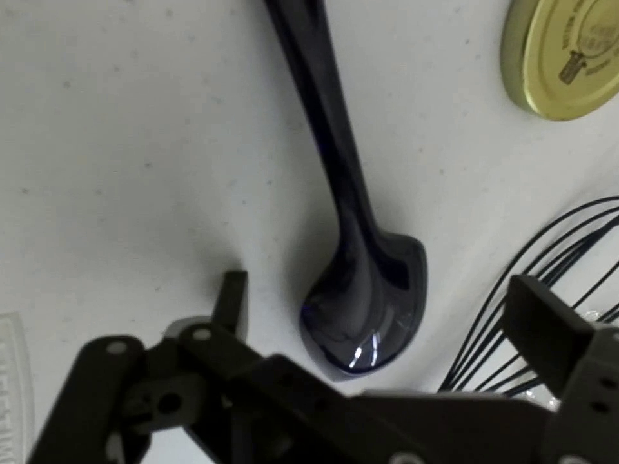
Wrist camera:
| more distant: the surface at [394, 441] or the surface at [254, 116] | the surface at [254, 116] |
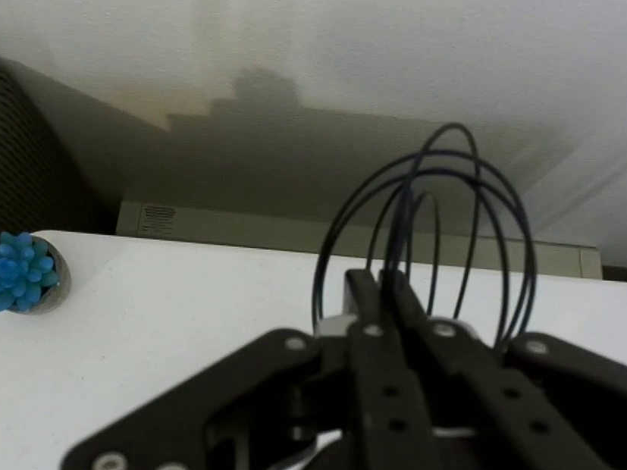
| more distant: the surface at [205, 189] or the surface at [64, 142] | the surface at [205, 189] |
